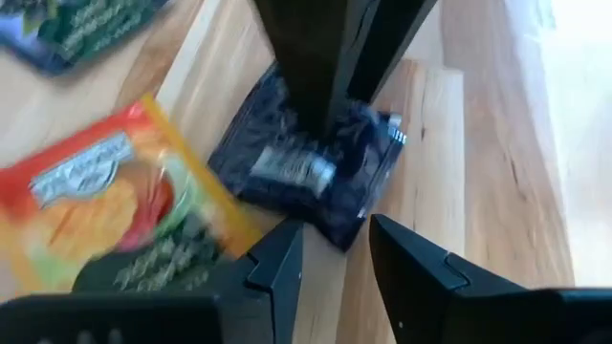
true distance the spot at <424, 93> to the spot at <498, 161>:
4.4 cm
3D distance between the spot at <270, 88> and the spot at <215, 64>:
3.0 cm
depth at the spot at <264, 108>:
12.0 cm
